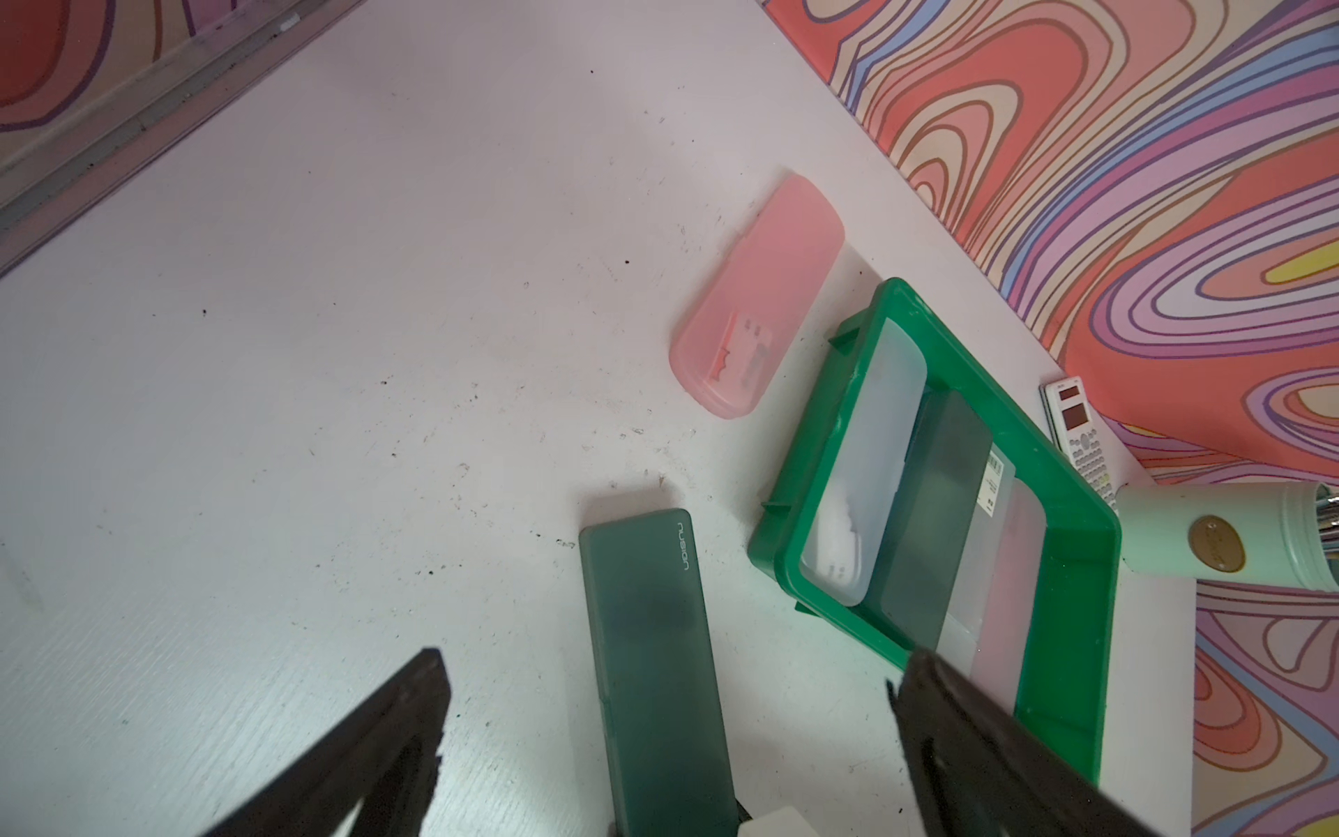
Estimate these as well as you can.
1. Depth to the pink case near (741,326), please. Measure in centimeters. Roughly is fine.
about 35 centimeters
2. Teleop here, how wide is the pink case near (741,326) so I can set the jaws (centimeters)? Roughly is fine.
about 8 centimeters
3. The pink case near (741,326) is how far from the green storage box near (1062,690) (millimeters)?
about 439 millimeters
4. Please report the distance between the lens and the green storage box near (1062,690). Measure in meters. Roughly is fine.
about 0.43 meters
